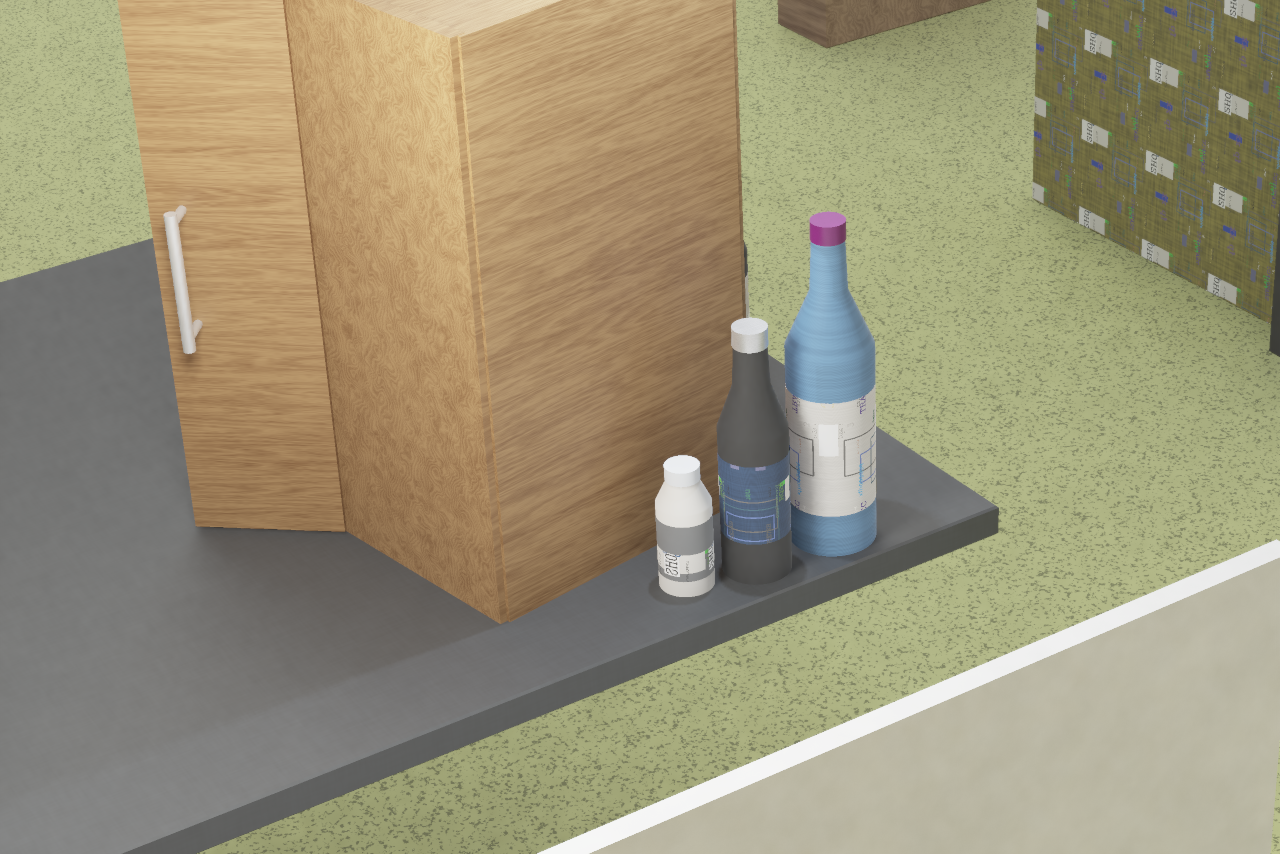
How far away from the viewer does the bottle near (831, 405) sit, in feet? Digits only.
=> 7.6
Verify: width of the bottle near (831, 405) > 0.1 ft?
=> yes
